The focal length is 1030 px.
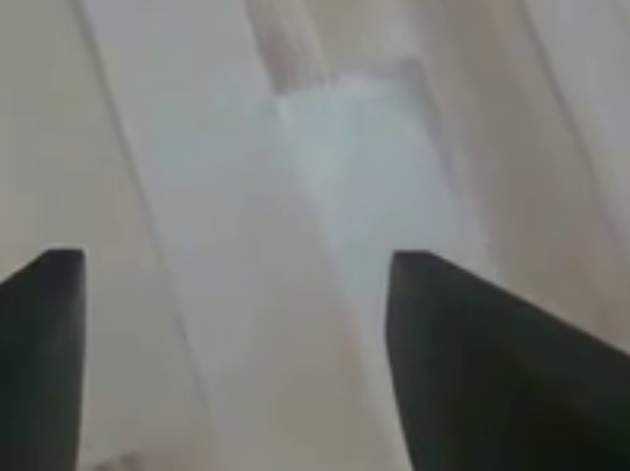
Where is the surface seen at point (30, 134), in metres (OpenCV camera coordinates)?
(-0.079, -0.028, 0.276)

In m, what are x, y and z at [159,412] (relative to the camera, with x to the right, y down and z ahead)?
(-0.042, 0.047, 0.277)

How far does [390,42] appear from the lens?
29.8cm

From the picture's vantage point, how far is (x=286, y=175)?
0.29 m

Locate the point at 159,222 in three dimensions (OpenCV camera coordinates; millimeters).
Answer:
(-43, -4, 281)

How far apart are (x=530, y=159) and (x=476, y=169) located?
0.62 inches

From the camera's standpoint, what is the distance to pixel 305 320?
0.939ft

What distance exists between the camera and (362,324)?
0.29 m

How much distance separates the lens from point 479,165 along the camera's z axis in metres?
0.30

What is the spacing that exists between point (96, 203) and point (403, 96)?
0.302ft

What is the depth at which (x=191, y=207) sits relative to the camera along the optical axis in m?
0.28

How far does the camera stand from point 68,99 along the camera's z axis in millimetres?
279

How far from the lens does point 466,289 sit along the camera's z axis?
98 millimetres

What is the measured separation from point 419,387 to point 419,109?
0.20 m

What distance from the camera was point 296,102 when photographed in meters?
0.29

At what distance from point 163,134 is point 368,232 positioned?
0.06 metres
